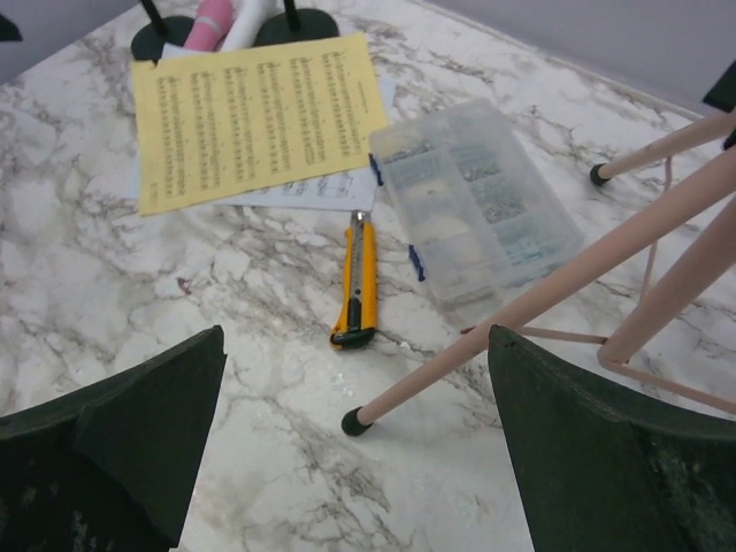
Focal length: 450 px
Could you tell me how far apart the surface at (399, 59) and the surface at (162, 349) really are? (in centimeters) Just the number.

45.4

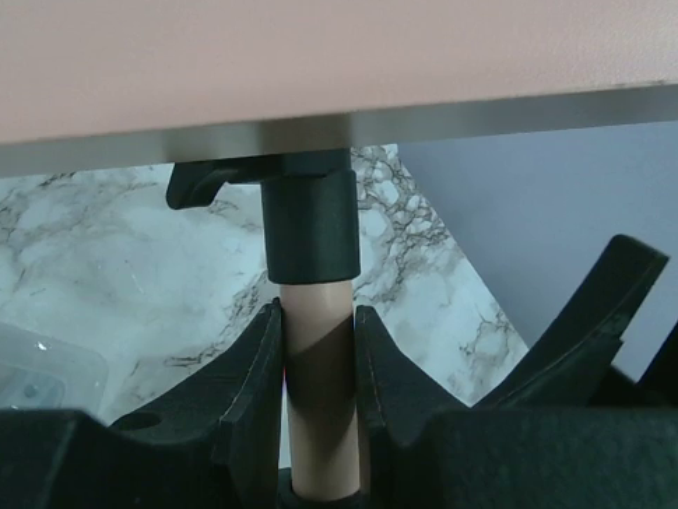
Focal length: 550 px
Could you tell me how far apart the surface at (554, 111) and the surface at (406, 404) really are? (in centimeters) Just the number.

5.7

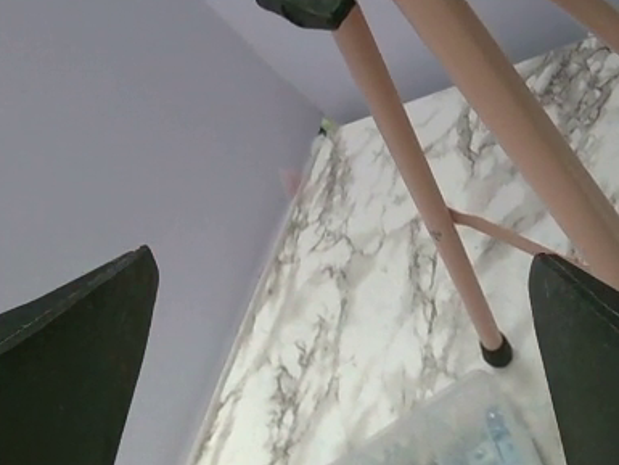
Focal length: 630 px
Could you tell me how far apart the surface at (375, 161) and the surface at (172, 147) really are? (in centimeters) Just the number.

21.1

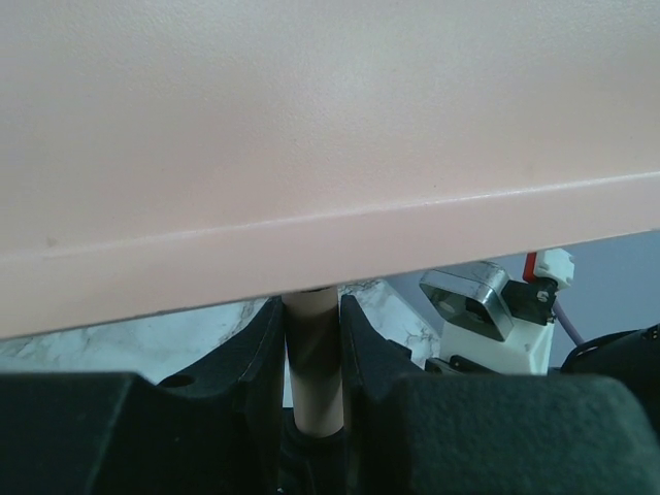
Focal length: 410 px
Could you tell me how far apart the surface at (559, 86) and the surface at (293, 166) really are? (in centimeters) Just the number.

7.0

